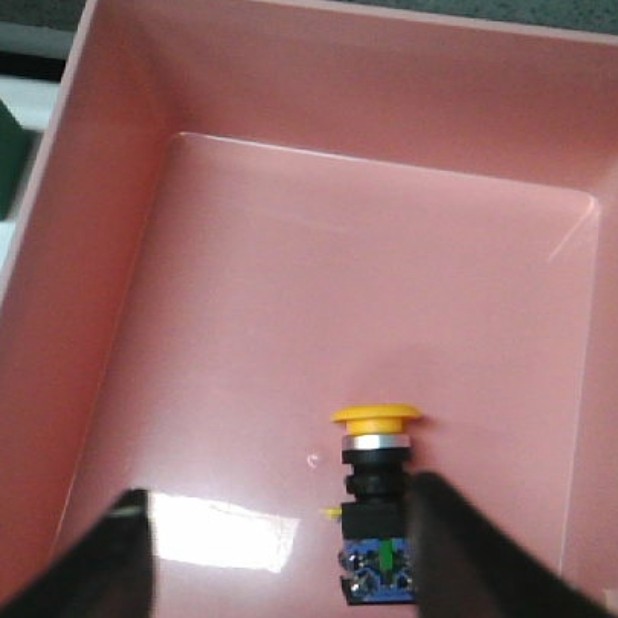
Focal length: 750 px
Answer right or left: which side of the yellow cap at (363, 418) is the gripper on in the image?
left

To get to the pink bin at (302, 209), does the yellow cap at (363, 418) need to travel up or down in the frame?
up

